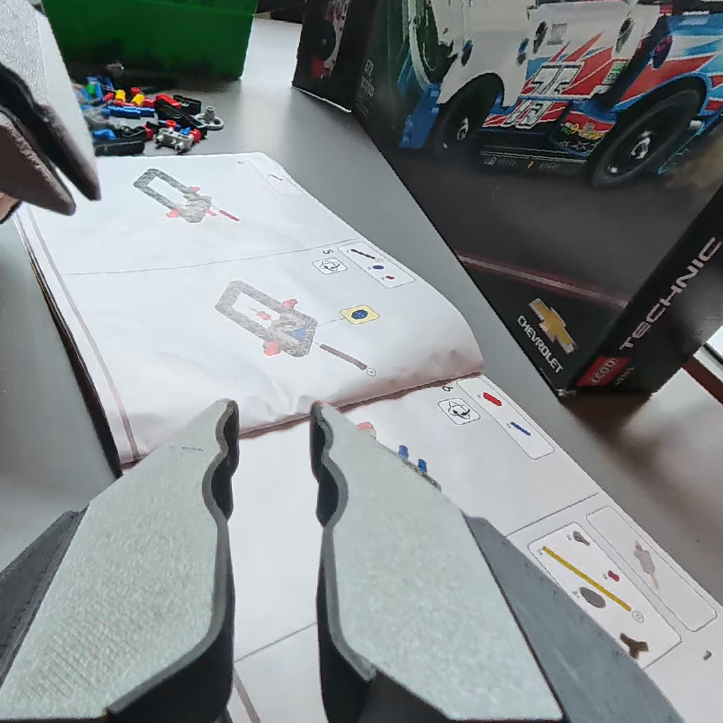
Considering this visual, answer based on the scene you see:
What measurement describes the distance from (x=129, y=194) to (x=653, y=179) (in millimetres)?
282

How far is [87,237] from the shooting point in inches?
11.89

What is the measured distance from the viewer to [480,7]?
15.90 inches

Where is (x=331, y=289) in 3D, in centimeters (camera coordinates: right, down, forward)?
(-2.0, -3.6, 31.5)

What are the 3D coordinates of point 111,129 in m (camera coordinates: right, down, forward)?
(-0.183, -0.162, 0.408)

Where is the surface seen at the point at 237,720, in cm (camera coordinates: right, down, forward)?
(-3.5, 10.3, 13.8)

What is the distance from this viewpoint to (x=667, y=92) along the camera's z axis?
0.920 feet

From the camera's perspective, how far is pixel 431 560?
0.084 metres

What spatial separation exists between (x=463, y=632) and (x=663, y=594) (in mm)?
193

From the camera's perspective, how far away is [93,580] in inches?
2.81

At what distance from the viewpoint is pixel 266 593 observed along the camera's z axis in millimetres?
172

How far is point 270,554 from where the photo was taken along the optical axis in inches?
7.23

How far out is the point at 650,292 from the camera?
0.910ft

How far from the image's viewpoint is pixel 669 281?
0.901ft
